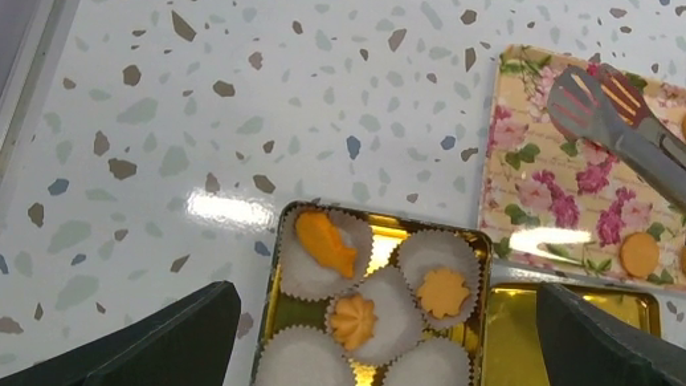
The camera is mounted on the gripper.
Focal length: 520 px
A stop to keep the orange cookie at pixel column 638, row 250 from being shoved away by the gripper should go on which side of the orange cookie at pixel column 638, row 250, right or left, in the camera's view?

right

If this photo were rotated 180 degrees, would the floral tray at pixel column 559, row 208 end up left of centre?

yes

